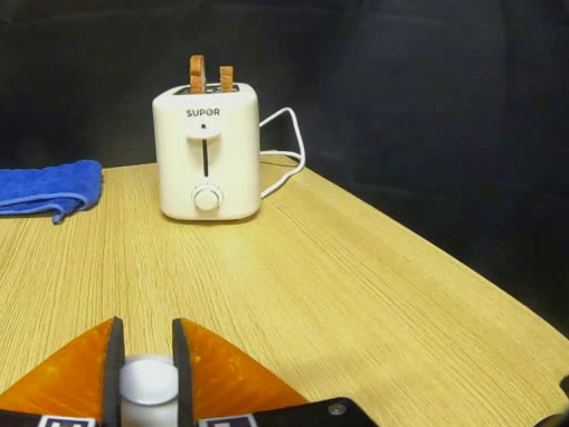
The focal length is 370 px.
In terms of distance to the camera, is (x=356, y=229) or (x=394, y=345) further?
(x=356, y=229)

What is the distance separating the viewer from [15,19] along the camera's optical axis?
14.80 inches

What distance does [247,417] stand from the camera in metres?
0.081

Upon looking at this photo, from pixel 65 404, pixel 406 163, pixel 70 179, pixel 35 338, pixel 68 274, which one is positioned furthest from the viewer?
pixel 406 163

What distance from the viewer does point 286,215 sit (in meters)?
0.459

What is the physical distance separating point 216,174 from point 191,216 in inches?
2.62

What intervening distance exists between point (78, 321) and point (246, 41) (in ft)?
1.844

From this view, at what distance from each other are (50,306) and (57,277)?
5.2 centimetres

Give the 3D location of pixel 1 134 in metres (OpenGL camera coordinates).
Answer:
(-0.494, 0.154, -0.476)

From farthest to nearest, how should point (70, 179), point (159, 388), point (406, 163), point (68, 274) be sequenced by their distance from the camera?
point (406, 163), point (70, 179), point (68, 274), point (159, 388)

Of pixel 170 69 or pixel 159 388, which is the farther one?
pixel 170 69

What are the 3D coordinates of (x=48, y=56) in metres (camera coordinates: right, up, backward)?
(-0.371, 0.296, -0.441)

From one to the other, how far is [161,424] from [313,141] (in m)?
0.693

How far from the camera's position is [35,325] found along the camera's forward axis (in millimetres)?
224

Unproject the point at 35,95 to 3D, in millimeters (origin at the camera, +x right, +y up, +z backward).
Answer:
(-411, 227, -467)

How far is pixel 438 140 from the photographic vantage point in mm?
627

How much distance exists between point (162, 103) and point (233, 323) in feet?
0.927

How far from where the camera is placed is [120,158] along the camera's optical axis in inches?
23.72

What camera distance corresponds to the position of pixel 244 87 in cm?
50.2

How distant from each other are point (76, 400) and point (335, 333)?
0.687ft

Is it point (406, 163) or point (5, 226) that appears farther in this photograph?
point (406, 163)

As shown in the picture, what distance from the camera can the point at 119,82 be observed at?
0.520 metres

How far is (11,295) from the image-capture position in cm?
25.1
